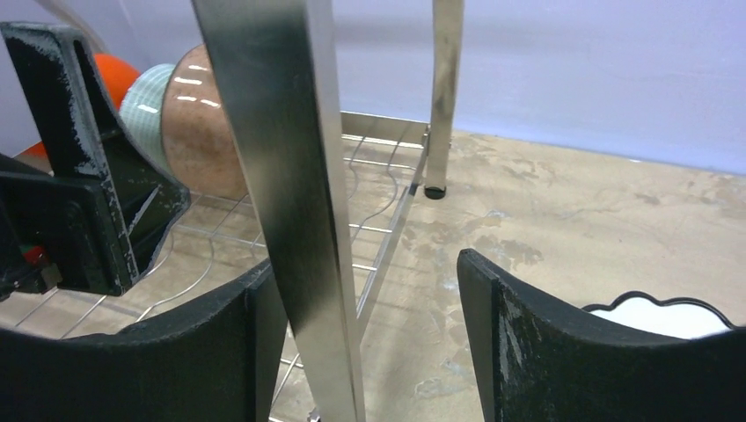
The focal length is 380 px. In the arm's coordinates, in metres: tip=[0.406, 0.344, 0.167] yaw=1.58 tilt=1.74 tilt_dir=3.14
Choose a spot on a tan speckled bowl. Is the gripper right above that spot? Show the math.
Tan speckled bowl: pixel (198, 136)
Spot straight below the gripper: (389, 414)
Offset right in the picture ≈ -0.131 m
Offset up in the picture ≈ 0.143 m
Picture right, in the arm's axes = (cos(yaw), sin(yaw)) = (cos(1.58), sin(1.58)) = (-0.009, 1.000)
Picture up, in the arm's axes = (-sin(yaw), cos(yaw)) = (-1.000, -0.009)
Move = offset right × picture right + offset up × picture up = -0.131 × (-0.009, 1.000) + 0.143 × (-1.000, -0.009) = (-0.142, -0.132) m
Target = tip + move = (0.406, 0.344) + (-0.142, -0.132) = (0.264, 0.212) m
Distance to move = √((-0.142)² + (-0.132)²) = 0.194 m
Lined up (within 0.02 m)? 0.194 ≥ 0.02, so no
